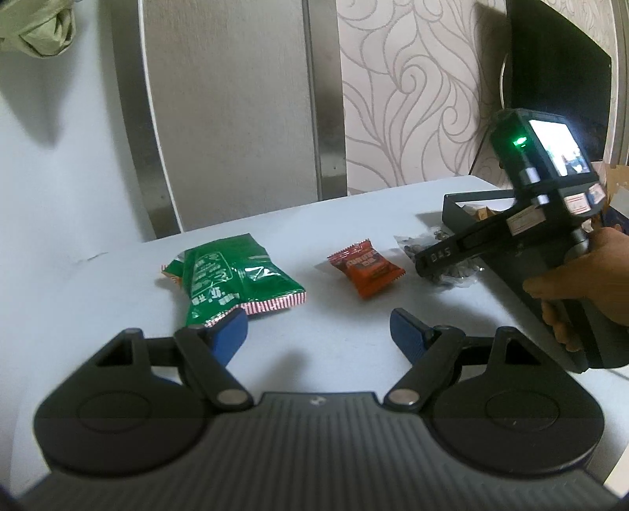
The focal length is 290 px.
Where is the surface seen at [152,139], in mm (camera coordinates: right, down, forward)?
(-280, -176, 417)

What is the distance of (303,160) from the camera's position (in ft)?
1.739

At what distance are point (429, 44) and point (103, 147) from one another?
0.726 m

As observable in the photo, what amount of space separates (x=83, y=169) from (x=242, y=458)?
0.627 m

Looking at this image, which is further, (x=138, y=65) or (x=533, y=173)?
(x=138, y=65)

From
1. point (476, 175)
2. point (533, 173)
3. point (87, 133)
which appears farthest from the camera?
point (476, 175)

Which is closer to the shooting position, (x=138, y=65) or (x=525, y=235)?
(x=525, y=235)

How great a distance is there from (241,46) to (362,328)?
458mm

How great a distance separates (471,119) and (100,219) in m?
0.916

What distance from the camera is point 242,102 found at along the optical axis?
0.446 metres

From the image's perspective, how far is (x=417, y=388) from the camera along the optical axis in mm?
63

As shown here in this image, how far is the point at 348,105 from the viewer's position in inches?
21.69

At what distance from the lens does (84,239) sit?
0.488 meters

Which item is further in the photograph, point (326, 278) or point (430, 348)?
point (326, 278)

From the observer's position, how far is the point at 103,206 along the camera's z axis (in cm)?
48.3

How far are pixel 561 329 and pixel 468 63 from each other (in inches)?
26.96

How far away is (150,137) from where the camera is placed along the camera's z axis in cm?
41.4

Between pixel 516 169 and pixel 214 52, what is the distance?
462 millimetres

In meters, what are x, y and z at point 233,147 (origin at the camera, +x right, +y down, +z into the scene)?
(-0.149, -0.169, 0.480)

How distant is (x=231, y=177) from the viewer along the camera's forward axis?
1.660 ft

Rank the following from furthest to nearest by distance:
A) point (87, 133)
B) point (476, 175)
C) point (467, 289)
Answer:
point (476, 175)
point (87, 133)
point (467, 289)

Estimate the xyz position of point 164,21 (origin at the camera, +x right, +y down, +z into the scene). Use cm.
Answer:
(-25.1, -36.5, 32.6)

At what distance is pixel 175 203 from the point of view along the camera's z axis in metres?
0.493
